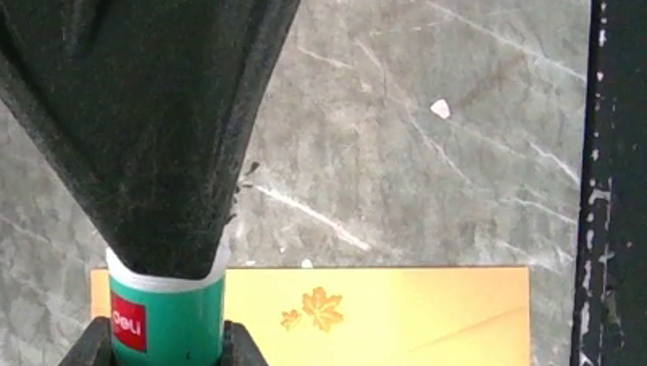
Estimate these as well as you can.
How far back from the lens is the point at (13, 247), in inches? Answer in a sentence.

The point at (13, 247) appears at a camera distance of 13.5 in.

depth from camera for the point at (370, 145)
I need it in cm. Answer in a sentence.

From where the picture was taken, the point at (370, 145) is about 37.1 cm away.

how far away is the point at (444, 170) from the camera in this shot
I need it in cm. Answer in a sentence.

The estimated depth of the point at (444, 170) from the camera is 37.3 cm.

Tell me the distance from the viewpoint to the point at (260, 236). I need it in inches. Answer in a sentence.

The distance from the camera to the point at (260, 236) is 14.1 in.

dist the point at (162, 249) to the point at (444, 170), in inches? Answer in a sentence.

The vector from the point at (162, 249) to the point at (444, 170) has a length of 11.4 in.

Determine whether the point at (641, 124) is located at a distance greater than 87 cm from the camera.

no

